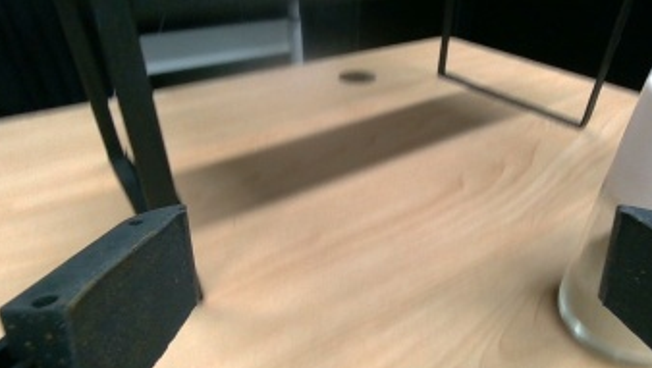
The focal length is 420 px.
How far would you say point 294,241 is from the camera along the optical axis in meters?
0.236

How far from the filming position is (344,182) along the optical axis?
28.1 cm

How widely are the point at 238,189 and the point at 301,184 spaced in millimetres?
41

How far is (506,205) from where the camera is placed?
259 mm

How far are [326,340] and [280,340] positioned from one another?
0.021m

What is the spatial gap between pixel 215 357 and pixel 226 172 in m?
0.139

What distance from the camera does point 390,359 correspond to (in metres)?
0.176

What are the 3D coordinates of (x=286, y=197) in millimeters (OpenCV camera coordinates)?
(-24, 9, 268)

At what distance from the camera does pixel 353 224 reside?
0.248 m

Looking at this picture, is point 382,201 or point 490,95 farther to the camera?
point 490,95

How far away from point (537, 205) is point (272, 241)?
16.7 cm

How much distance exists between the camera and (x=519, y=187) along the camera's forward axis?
0.900 ft

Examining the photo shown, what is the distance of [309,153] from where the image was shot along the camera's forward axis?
31.2 cm

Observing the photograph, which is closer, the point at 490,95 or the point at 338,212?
the point at 338,212

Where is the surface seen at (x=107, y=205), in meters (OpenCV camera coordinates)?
(-0.133, 0.013, 0.264)

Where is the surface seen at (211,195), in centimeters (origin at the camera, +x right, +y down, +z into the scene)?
(-7.2, 0.8, 27.0)

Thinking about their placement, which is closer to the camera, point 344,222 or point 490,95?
point 344,222

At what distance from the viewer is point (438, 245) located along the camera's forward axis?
0.232 metres

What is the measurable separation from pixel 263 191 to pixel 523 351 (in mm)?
174

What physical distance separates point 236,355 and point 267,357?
13 mm

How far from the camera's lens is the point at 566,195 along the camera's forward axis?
10.50 inches
